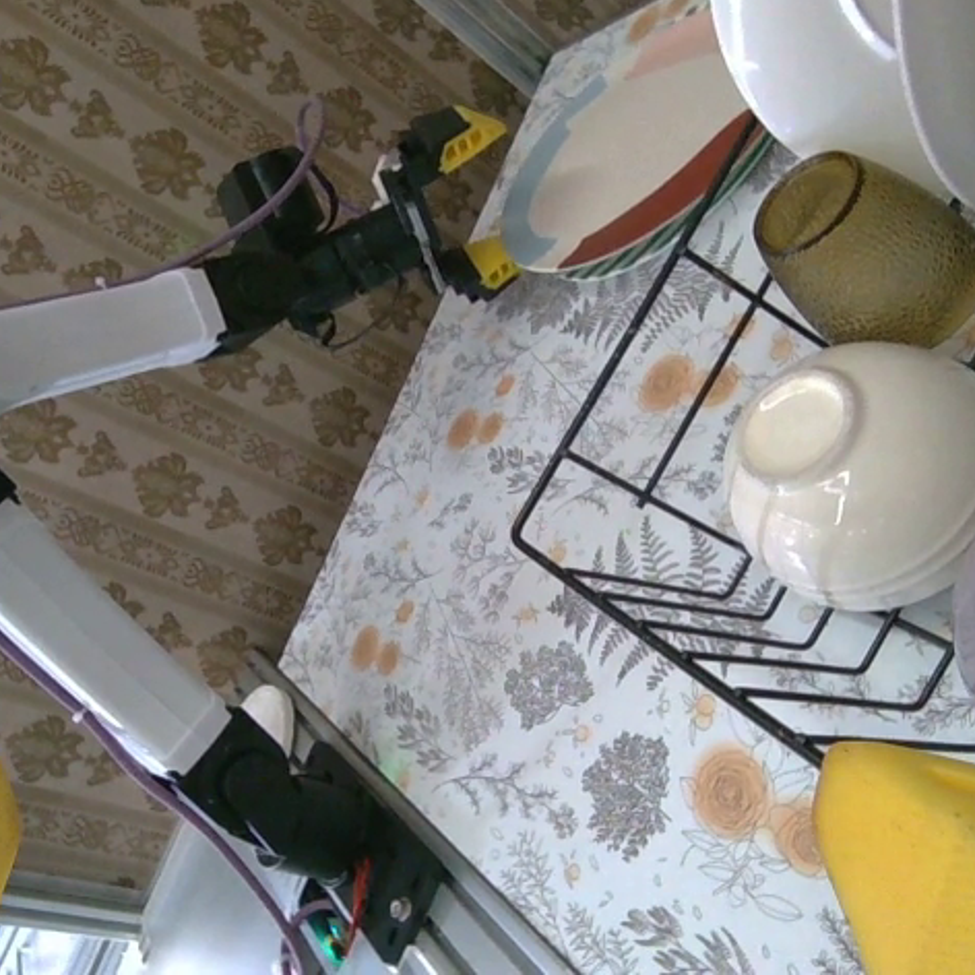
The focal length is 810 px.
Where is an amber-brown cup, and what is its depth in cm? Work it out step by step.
Location: (874, 257)
Edge pixels: (789, 173), (950, 334)
Apparent size = √((950 − 789)² + (334 − 173)²) = 228 px
True size ≈ 9.7 cm
Distance = focal length × true size ÷ apparent size = 810 × 9.7 ÷ 228 = 34.5 cm
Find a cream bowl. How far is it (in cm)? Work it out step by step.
Location: (868, 463)
Edge pixels: (785, 584), (945, 358)
Apparent size = √((945 − 785)² + (584 − 358)²) = 277 px
True size ≈ 10.6 cm
Distance = focal length × true size ÷ apparent size = 810 × 10.6 ÷ 277 = 31.0 cm
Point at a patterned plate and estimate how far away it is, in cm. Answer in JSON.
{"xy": [635, 147], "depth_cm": 60.2}
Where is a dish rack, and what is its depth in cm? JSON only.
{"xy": [808, 695], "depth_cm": 35.4}
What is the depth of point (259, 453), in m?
0.848
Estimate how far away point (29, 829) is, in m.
0.784
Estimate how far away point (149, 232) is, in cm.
77.1
